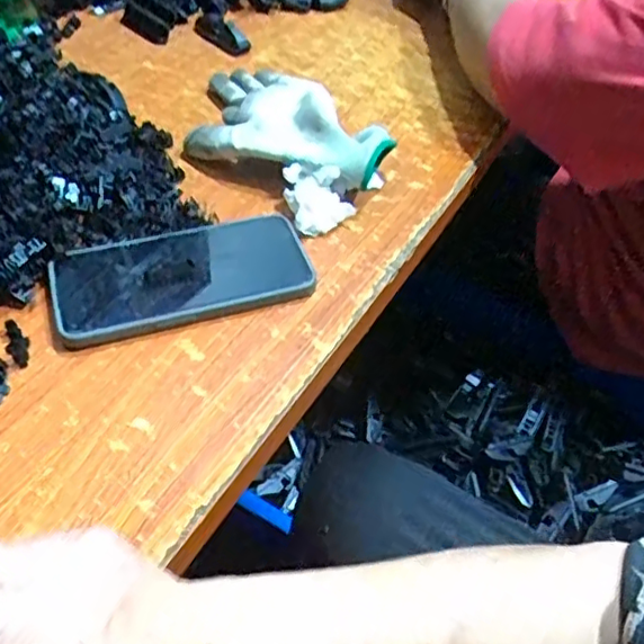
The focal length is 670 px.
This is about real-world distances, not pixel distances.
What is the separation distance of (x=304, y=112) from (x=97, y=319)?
239mm

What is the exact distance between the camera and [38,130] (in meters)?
0.51

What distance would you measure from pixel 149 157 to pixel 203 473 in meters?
0.27

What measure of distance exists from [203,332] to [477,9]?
34.8 centimetres

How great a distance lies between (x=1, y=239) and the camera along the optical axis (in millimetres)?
440

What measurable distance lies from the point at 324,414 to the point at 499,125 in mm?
411

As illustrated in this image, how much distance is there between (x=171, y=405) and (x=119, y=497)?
6.0 centimetres

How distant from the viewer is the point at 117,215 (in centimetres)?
48.1

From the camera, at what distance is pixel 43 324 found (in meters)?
0.42

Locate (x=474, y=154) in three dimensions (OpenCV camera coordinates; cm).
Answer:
(13.1, -14.4, 58.0)

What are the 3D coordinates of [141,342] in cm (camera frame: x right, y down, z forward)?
(-11.2, 1.3, 41.8)

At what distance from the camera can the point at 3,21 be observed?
0.65 m

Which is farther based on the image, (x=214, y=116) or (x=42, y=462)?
(x=214, y=116)

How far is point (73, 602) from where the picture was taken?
9.44 inches

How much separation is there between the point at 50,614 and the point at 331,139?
0.38 meters

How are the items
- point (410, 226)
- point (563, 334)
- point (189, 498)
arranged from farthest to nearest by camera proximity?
point (563, 334)
point (410, 226)
point (189, 498)

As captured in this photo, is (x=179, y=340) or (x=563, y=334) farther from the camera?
(x=563, y=334)

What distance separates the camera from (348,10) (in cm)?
74.6

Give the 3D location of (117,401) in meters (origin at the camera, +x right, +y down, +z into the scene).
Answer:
(-0.118, 0.046, 0.389)

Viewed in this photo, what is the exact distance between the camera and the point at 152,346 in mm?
416

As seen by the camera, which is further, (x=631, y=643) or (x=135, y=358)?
(x=135, y=358)

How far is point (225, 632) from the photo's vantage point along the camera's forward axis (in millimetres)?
281

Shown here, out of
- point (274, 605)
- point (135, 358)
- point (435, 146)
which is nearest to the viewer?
point (274, 605)
